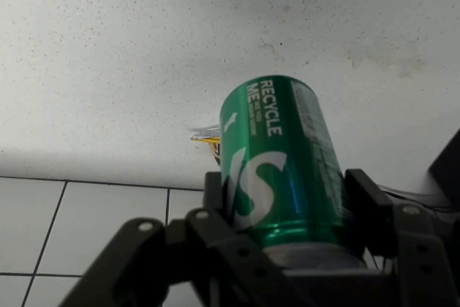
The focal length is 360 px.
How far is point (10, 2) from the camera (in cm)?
48.4
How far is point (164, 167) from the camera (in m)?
0.71
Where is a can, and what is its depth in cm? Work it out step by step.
Location: (279, 141)
Edge pixels: (223, 188), (339, 165)
Apparent size = sqrt((339 - 223)**2 + (188 - 165)**2) = 118 px
Actual size ~ 5.0 cm
Distance = focal length * actual size / apparent size = 360 * 5.0 / 118 = 15.3 cm
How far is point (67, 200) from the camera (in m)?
0.69
